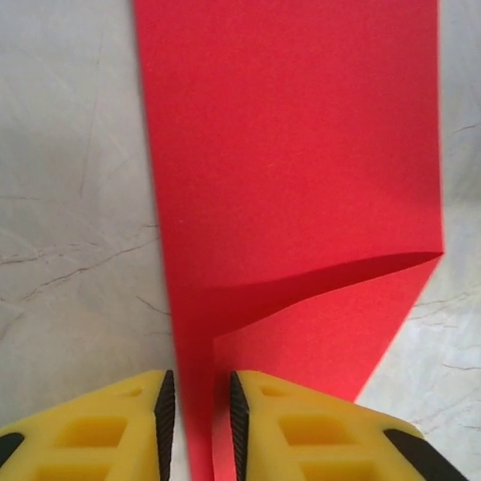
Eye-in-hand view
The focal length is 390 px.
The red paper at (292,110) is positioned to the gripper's right.
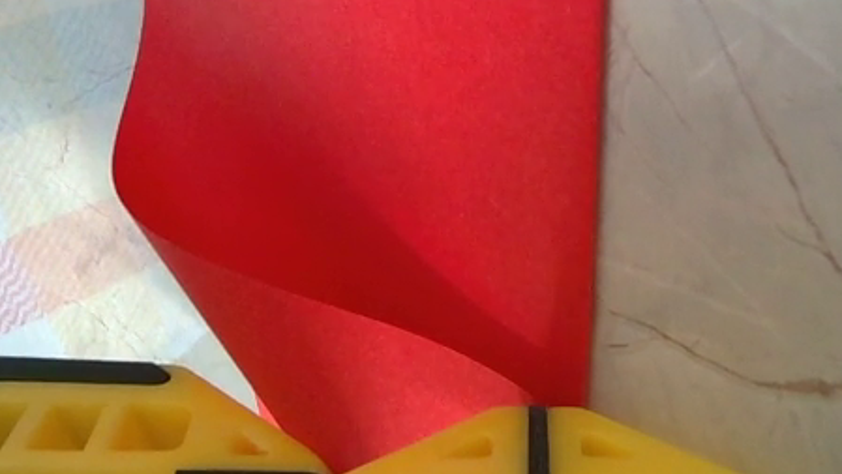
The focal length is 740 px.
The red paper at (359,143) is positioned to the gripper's left.
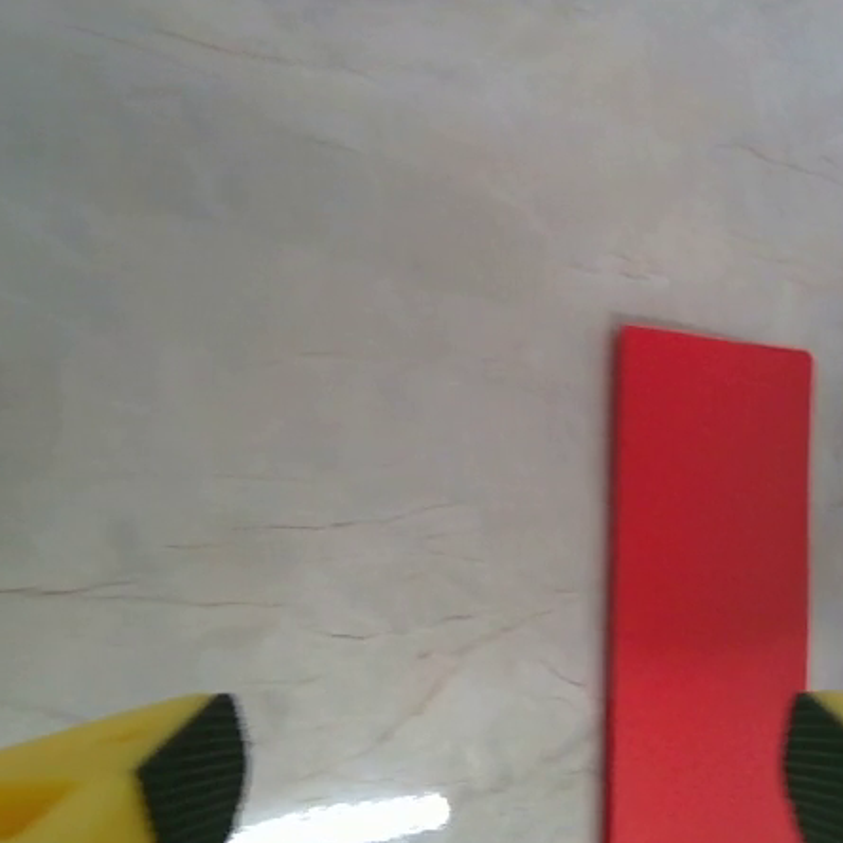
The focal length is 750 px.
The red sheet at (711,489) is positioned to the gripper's right.
